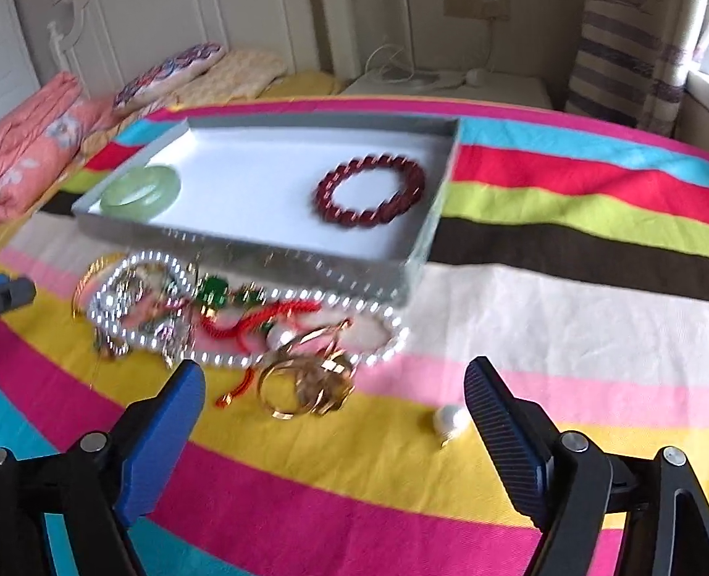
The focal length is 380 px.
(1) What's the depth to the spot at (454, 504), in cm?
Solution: 12.2
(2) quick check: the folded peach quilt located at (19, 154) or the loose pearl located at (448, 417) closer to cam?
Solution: loose pearl
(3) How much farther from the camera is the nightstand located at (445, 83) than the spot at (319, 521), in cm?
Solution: 71.0
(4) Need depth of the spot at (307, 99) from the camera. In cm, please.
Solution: 42.9
